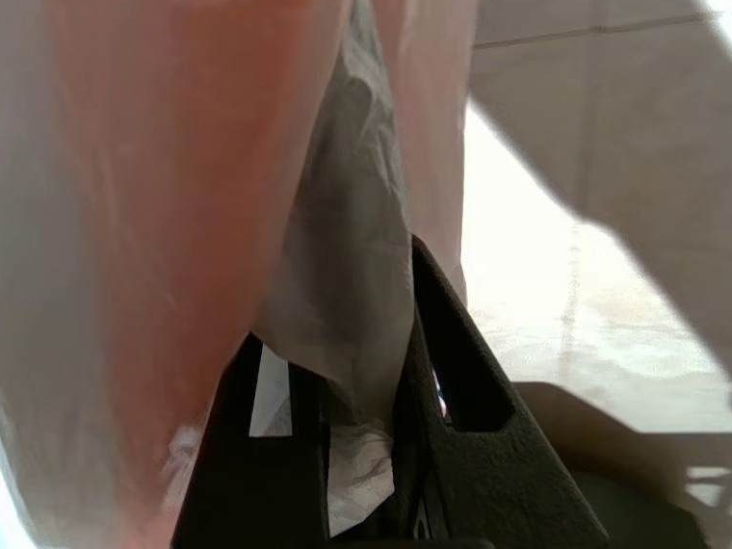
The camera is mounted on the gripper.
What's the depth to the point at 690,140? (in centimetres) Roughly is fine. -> 38
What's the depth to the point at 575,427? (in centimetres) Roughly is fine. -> 56
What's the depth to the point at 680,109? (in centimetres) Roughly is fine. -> 36
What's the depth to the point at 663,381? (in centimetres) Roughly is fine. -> 52
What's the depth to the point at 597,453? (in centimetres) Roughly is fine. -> 58
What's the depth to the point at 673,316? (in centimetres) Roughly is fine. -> 47
